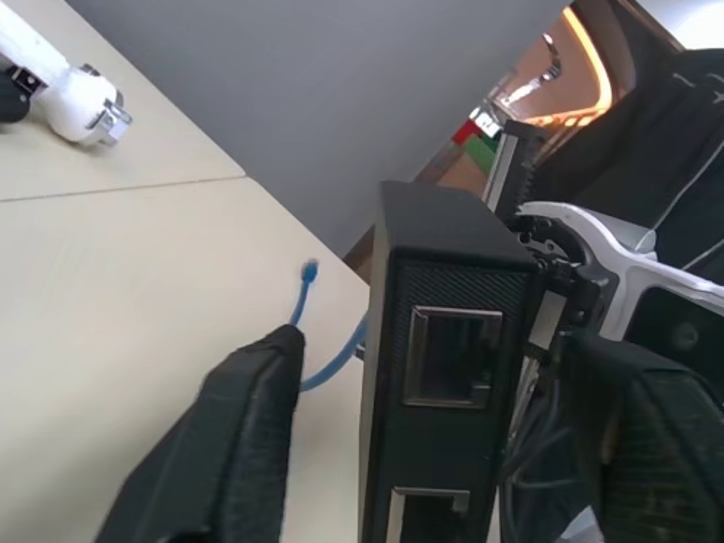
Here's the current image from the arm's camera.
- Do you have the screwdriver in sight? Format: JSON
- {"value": false}
- Point to the box, then give the depth in inches. Format: JSON
- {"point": [444, 387], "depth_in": 3.7}
- Checking: how far is the surface at x=701, y=416 from my camera right now in inches? Format: JSON
- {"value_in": 2.7}
- Please tell me the depth of the surface at x=495, y=470 as seen from the camera. In inches, please. Format: JSON
- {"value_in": 3.8}
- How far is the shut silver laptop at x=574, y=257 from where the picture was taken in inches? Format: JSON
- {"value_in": null}
